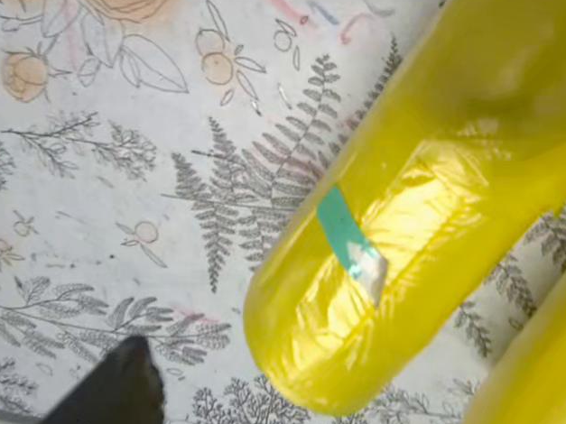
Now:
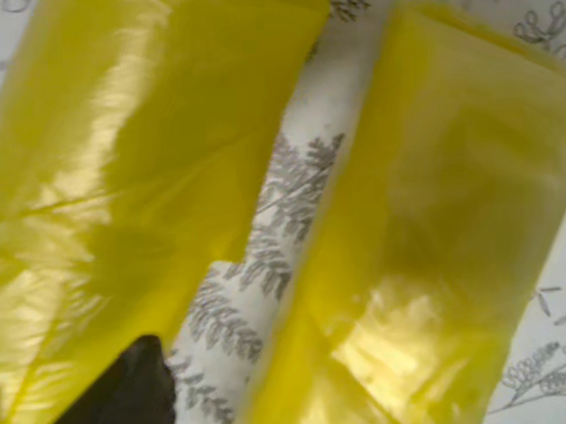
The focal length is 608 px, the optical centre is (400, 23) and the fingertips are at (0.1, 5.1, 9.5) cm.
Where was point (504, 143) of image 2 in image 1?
out of view
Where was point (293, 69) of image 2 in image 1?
out of view
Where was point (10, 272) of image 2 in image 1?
[423, 178]
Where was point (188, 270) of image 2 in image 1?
[529, 215]
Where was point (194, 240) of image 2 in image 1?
[547, 193]
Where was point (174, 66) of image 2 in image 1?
out of view
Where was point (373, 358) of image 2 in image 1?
out of view
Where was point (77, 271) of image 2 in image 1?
[472, 191]
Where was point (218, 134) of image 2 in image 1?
out of view
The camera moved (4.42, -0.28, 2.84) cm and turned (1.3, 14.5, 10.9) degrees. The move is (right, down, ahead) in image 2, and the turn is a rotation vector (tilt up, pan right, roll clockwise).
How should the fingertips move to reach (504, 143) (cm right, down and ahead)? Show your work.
In image 1: out of view, so can't triangulate
Depth by eye ≈ 10.6 cm
Right of the camera = (x - centre x) · depth / focal length = (504 - 400) · 10.6 / 608 = 1.8 cm
Down from the camera = (y - centre y) · depth / focal length = (143 - 23) · 10.6 / 608 = 2.1 cm
Offset = (right, down, depth) - fingertips = (1.8, 2.1, 10.6) - (0.1, 5.1, 9.5) = (1.7, -3.0, 1.1) cm
Between the fingers? no
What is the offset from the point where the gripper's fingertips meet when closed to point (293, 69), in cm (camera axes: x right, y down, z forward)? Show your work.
In image 1: out of view, so can't triangulate
Depth by eye ≈ 11.5 cm
Right of the camera = (x - centre x) · depth / focal length = (293 - 400) · 11.5 / 608 = -2.0 cm
Down from the camera = (y - centre y) · depth / focal length = (69 - 23) · 11.5 / 608 = 0.9 cm
Offset = (right, down, depth) - fingertips = (-2.0, 0.9, 11.5) - (0.1, 5.1, 9.5) = (-2.1, -4.2, 2.0) cm
Between the fingers? no
